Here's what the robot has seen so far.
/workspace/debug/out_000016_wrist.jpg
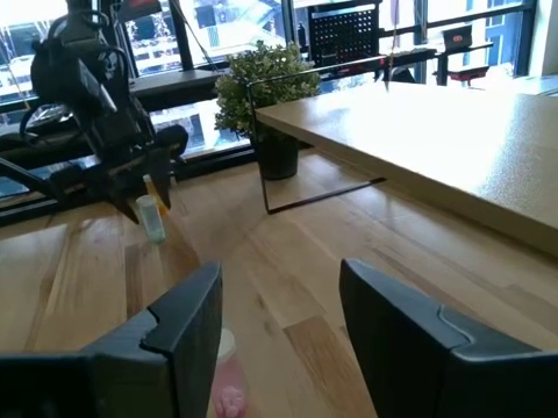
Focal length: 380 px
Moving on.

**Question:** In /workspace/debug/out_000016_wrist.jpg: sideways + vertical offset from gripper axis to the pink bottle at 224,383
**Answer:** Left by 3.1 centimeters, down by 17.0 centimeters.

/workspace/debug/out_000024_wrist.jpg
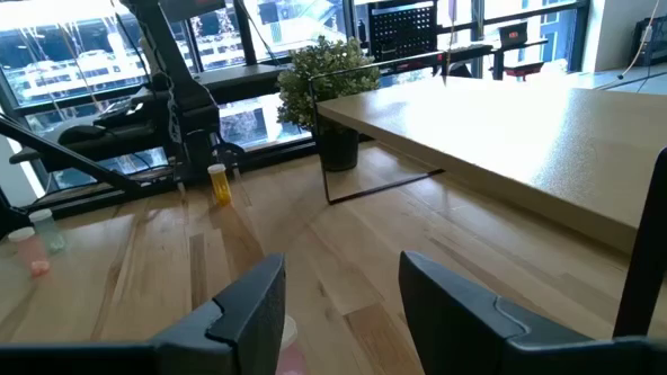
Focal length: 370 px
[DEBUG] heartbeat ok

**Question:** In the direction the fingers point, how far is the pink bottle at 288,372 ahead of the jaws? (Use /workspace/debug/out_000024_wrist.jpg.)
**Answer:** Approx. 12.3 centimeters.

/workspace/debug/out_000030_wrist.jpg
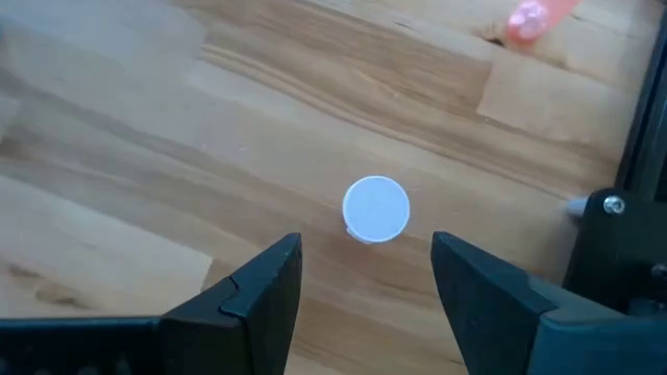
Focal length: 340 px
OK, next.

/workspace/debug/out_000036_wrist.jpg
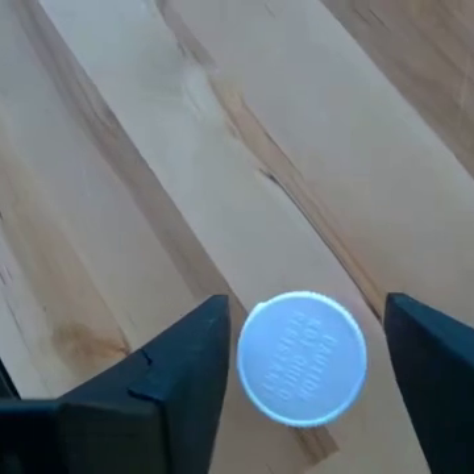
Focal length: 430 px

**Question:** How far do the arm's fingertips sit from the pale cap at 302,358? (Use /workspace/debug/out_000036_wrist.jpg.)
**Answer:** Approx. 2.4 centimeters.

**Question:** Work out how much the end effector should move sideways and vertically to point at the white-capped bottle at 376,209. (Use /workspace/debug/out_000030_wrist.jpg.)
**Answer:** Right by 0.3 centimeters, up by 0.3 centimeters.

